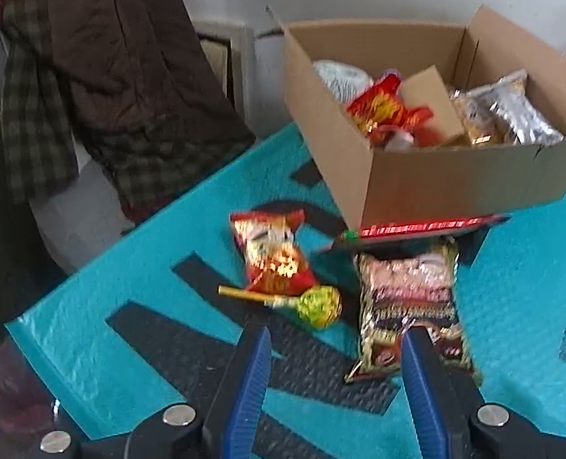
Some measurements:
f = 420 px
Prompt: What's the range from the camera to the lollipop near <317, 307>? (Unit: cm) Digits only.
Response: 25.3

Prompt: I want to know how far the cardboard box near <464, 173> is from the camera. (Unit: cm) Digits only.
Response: 27.6

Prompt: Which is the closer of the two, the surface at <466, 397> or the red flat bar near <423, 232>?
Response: surface at <466, 397>

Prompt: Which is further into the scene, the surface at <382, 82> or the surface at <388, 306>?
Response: surface at <382, 82>

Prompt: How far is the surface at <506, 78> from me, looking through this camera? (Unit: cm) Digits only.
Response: 37.2

